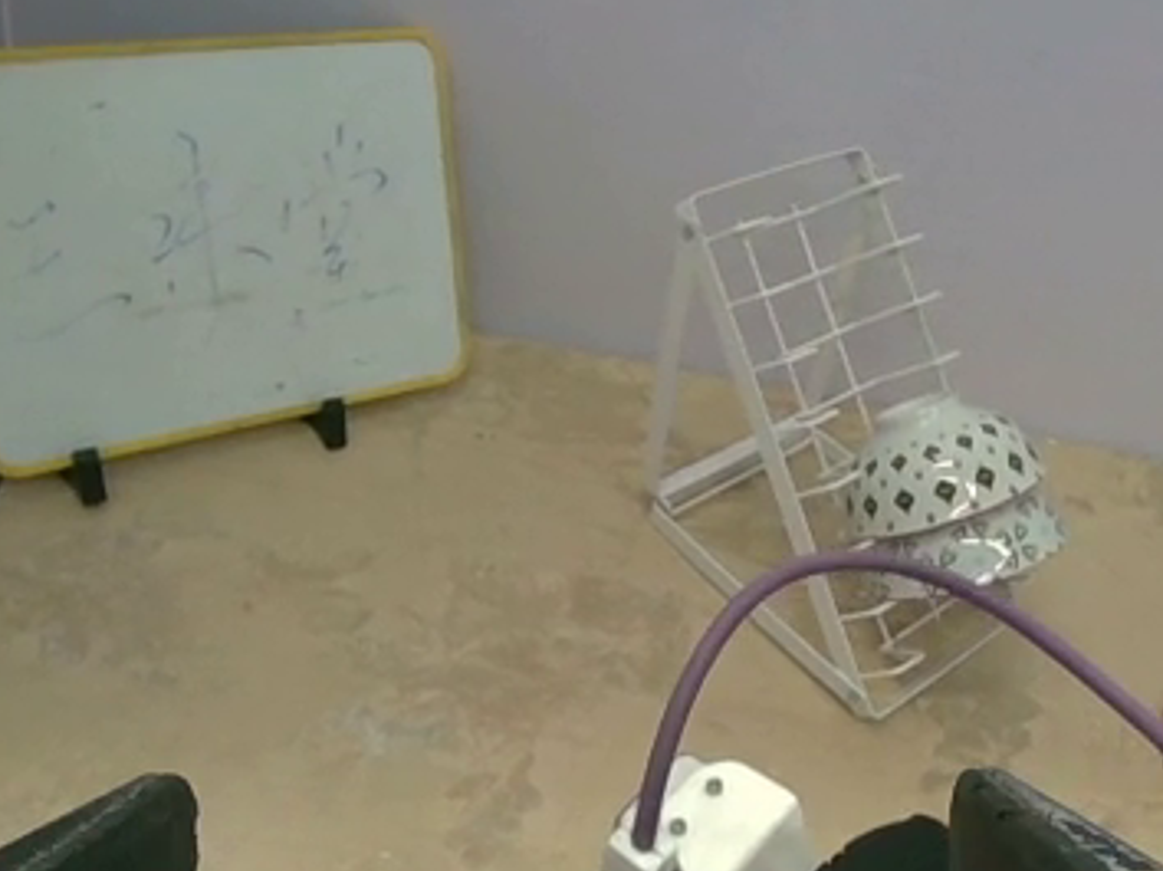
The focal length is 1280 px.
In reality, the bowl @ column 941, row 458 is 4.0 inches wide.
